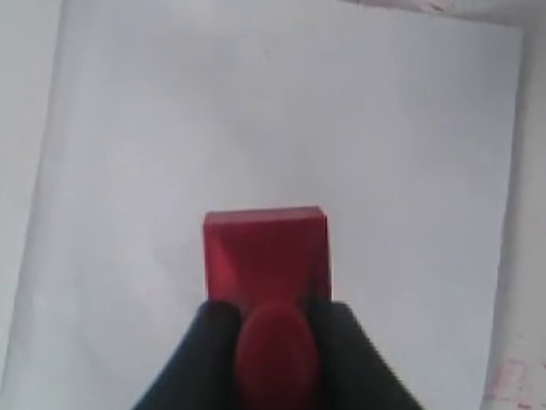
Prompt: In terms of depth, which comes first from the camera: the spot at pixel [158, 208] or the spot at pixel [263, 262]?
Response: Should be the spot at pixel [263, 262].

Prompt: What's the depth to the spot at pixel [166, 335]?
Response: Roughly 0.187 m.

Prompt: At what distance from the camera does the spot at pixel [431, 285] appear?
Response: It's 0.183 m away.

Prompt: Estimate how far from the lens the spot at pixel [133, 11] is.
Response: The spot at pixel [133, 11] sits about 0.175 m away.

